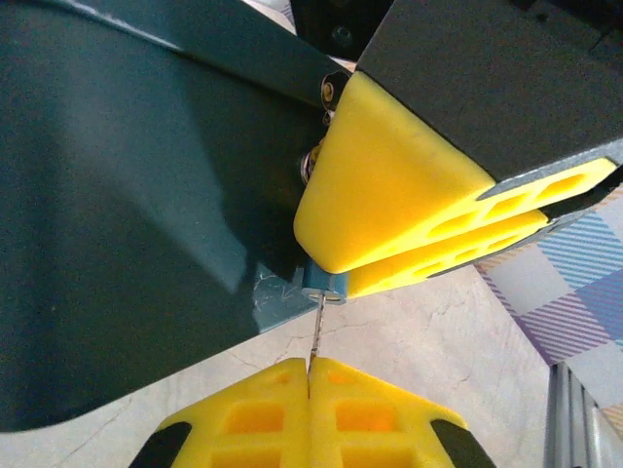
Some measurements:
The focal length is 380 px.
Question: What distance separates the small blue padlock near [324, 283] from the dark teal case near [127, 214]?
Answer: 4.4 centimeters

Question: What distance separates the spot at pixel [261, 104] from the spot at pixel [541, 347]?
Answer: 68.9 centimeters

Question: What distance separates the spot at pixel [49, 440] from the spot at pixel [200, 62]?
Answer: 15.9 centimeters

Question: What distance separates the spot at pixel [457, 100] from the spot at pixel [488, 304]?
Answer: 52.3 centimeters

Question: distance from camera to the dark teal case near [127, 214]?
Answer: 6.0 centimeters

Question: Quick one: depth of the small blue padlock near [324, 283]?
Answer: 8.7 centimeters

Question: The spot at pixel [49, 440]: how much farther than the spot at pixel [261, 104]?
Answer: 6.4 centimeters

